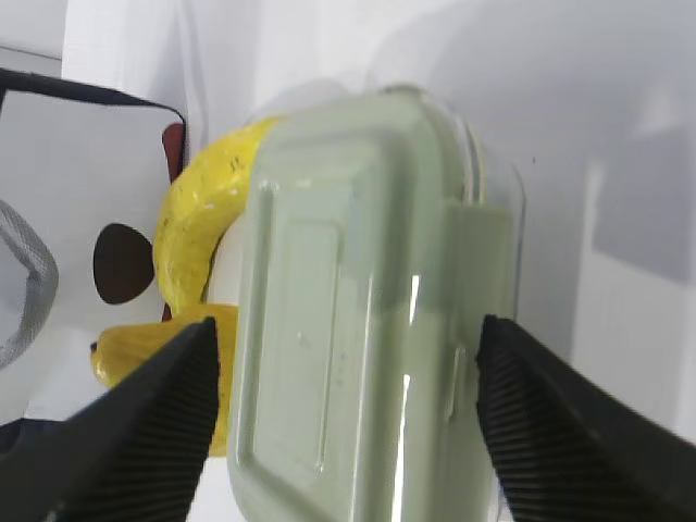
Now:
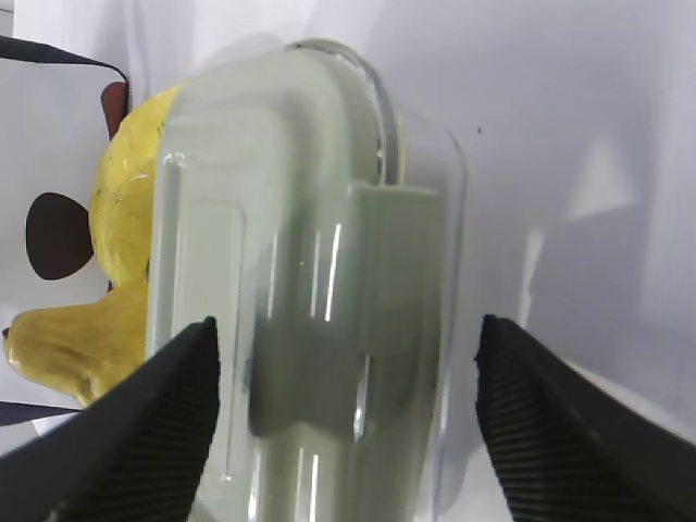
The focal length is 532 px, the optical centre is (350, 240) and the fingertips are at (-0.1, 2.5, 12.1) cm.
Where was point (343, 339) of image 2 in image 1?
[434, 333]
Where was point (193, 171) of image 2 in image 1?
[287, 196]
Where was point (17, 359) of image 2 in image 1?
[104, 370]
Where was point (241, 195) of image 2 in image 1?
[338, 215]
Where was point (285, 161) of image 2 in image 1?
[385, 183]
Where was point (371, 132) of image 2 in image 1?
[458, 159]
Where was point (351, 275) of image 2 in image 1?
[443, 277]
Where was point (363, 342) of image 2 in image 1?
[452, 335]
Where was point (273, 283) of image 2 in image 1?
[371, 289]
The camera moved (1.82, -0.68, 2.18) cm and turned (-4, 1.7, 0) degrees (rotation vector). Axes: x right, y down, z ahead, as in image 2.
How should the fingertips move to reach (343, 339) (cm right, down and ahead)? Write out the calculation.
In image 1: (434, 333)
Lens distortion: small
Without the rotation = (434, 333) rotated by (4, -1.7, 0) degrees = (417, 295)
Shift in x = 417 - 343 = 74 px
Pixels from centre = 417 - 350 = 67 px
Depth = (focal length · move right - pixels from centre · move ahead) / shift = (532 · 1.82 - 67 · 2.18) / 74 = (968.24 - 146.06) / 74 = 822.18 / 74 = 11.1 cm
Right of the camera = (x - centre x) · depth / focal length = (343 - 350) · 11.1 / 532 = -0.1 cm
Down from the camera = (y - centre y) · depth / focal length = (339 - 240) · 11.1 / 532 = 2.1 cm
Offset = (right, down, depth) - fingertips = (-0.1, 2.1, 11.1) - (-0.1, 2.5, 12.1) = (0.0, -0.4, -1.0) cm
Between the fingers? yes
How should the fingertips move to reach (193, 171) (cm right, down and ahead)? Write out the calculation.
In image 1: (287, 196)
Lens distortion: small
Without the rotation = (287, 196) rotated by (4, -1.7, 0) degrees = (270, 158)
Shift in x = 270 - 193 = 77 px
Pixels from centre = 270 - 350 = -80 px
Depth = (focal length · move right - pixels from centre · move ahead) / shift = (532 · 1.82 - (-80) · 2.18) / 77 = (968.24 - (-174.4)) / 77 = 1142.64 / 77 = 14.8 cm
Right of the camera = (x - centre x) · depth / focal length = (193 - 350) · 14.8 / 532 = -4.4 cm
Down from the camera = (y - centre y) · depth / focal length = (171 - 240) · 14.8 / 532 = -1.9 cm
Offset = (right, down, depth) - fingertips = (-4.4, -1.9, 14.8) - (-0.1, 2.5, 12.1) = (-4.3, -4.4, 2.7) cm
Between the fingers? no
